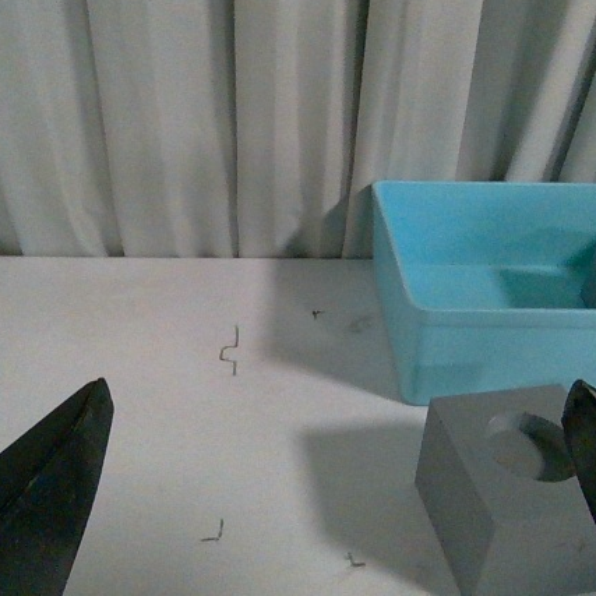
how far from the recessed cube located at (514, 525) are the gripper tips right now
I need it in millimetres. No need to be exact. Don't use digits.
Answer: two hundred thirty-one millimetres
